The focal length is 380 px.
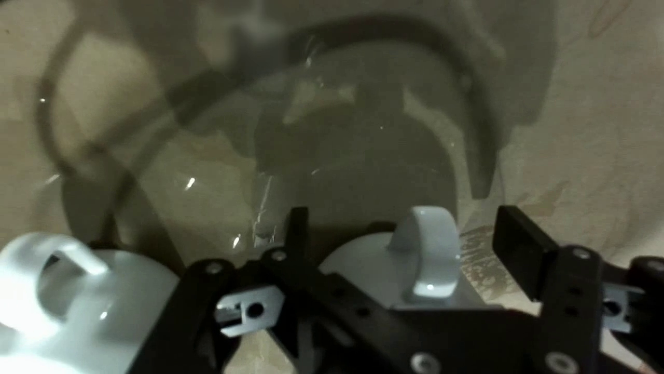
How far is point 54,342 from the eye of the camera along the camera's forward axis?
127 mm

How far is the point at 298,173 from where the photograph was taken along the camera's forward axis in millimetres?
167

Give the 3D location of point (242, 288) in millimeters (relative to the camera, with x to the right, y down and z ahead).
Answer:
(-27, 29, 112)

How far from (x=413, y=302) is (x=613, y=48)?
0.127m

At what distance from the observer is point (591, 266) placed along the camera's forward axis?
0.364 ft

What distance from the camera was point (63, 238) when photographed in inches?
5.04

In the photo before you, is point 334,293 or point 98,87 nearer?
point 334,293

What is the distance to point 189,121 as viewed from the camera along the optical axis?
0.156 metres

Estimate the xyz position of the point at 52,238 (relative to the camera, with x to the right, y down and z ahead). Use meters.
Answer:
(-0.092, 0.016, 0.124)

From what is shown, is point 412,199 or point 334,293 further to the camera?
point 412,199

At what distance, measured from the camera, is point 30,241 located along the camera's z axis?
118mm

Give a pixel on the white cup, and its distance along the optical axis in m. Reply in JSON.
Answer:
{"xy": [360, 260], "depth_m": 0.157}

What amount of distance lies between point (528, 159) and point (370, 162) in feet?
0.230

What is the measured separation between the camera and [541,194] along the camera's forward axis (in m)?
0.176

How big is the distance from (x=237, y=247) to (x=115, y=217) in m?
0.056

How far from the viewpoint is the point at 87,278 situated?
0.148 meters

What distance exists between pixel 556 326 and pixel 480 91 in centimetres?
10.3
